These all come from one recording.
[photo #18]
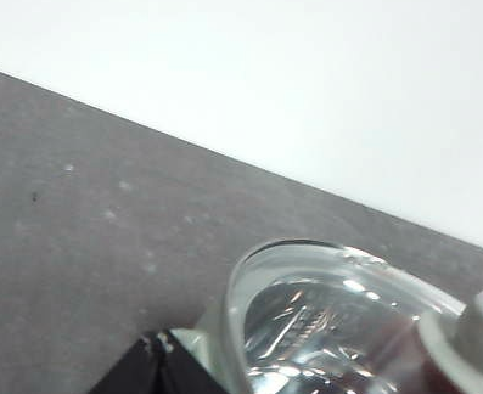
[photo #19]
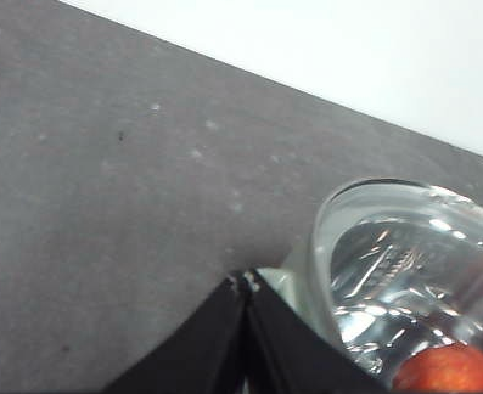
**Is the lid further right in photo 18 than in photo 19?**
no

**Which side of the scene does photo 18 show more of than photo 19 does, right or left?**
right

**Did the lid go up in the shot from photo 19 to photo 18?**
no

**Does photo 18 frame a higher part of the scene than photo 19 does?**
yes

